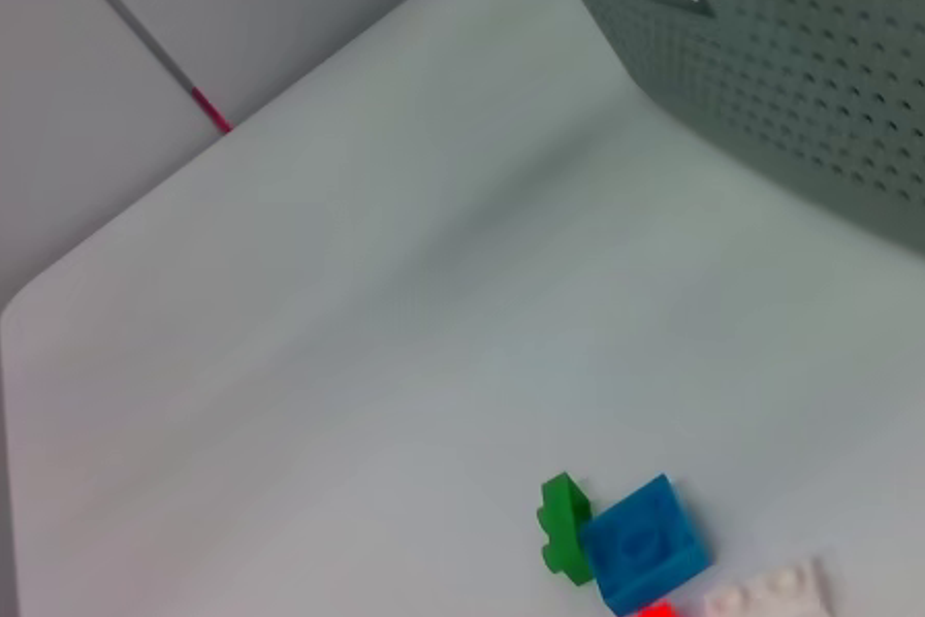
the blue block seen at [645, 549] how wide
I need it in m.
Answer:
about 0.032 m
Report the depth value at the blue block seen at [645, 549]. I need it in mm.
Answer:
about 366 mm
